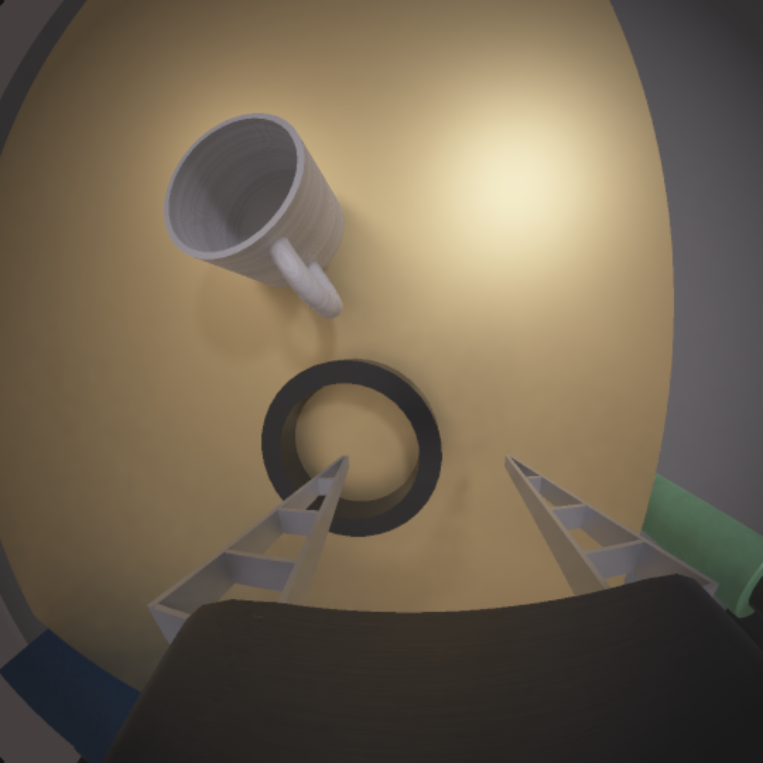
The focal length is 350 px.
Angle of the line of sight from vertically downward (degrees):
9
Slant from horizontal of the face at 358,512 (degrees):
89
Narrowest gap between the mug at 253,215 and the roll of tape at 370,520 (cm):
2.3
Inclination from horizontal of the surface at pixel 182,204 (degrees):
90
